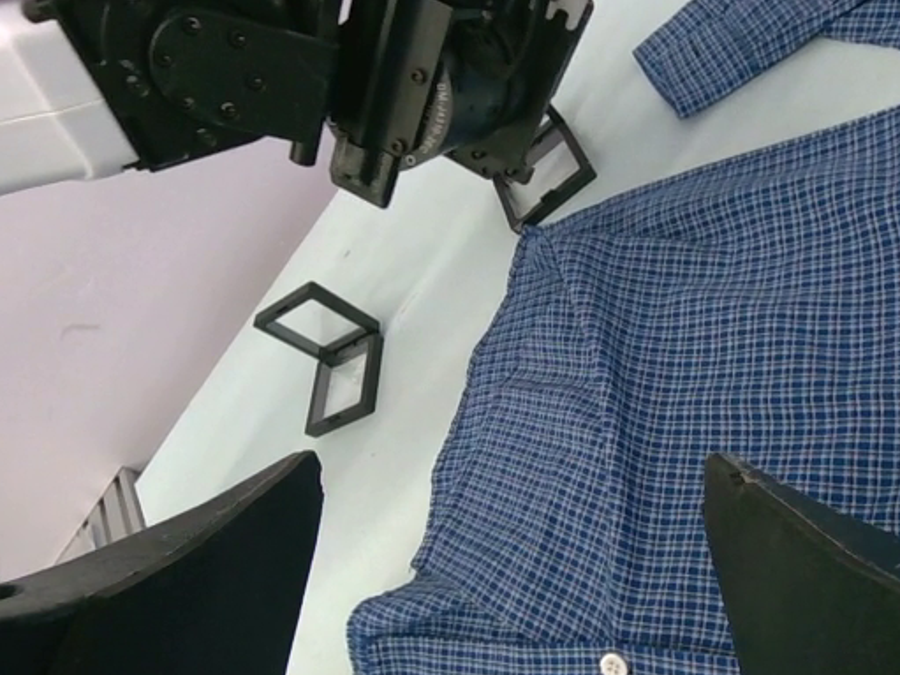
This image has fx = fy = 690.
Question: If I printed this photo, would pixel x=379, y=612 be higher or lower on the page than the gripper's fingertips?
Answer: lower

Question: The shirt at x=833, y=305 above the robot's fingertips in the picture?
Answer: yes

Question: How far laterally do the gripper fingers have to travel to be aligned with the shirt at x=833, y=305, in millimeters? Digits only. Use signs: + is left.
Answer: -145

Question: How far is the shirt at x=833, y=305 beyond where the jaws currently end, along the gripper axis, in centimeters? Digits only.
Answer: 14.2

